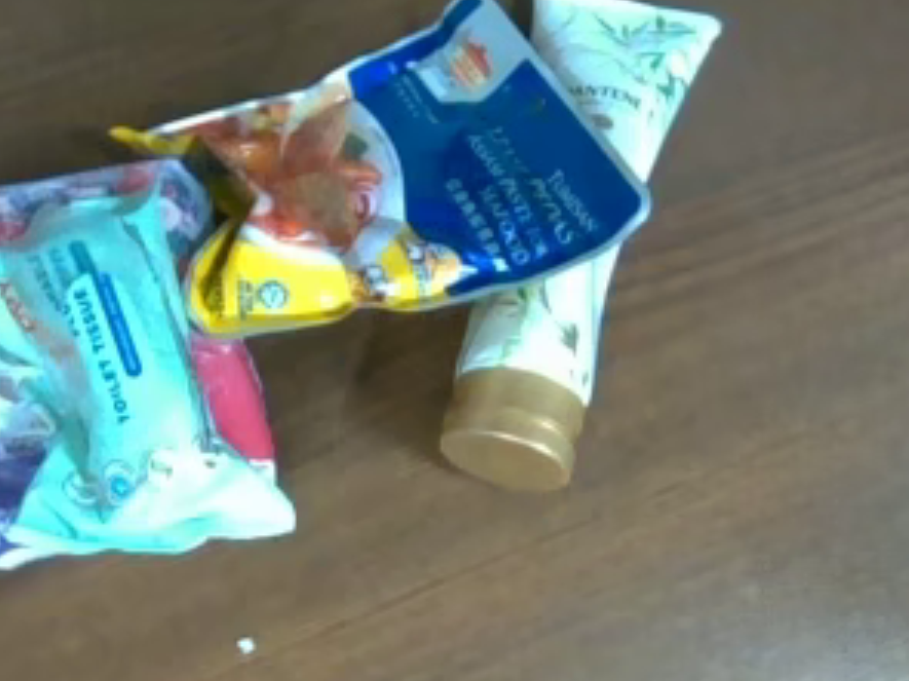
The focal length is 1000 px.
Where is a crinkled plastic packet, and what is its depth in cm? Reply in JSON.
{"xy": [423, 186], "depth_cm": 36.4}
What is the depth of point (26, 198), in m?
0.336
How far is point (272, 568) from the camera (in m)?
0.369
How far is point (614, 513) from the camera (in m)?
0.381
